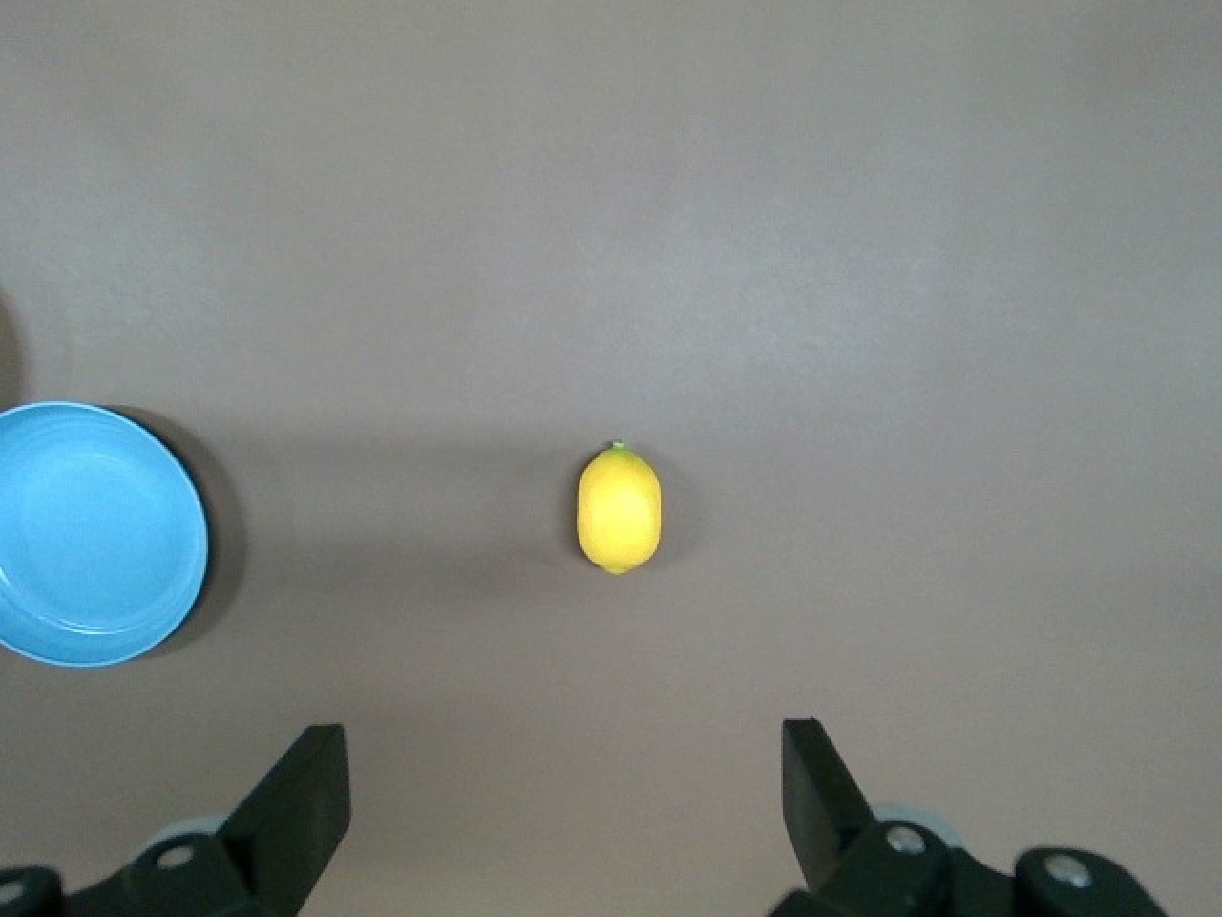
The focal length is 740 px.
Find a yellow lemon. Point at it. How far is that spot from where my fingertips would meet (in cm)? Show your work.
Where the fingertips would meet: pixel (566, 730), depth ≈ 16.4 cm
Yellow lemon: pixel (619, 507), depth ≈ 50.0 cm
Forward = object depth − fingertip depth = 50.0 − 16.4 = 33.6 cm
Right of the fingertips ≈ 1.4 cm
Down from the fingertips ≈ -2.9 cm
Straight-line distance = √(forward² + right² + down²) = √(33.6² + 1.4² + (-2.9)²) = 33.8 cm
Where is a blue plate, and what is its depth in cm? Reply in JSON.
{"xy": [96, 532], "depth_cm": 54.9}
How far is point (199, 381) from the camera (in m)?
0.544
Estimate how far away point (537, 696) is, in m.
0.579
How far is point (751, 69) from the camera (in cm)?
51.7
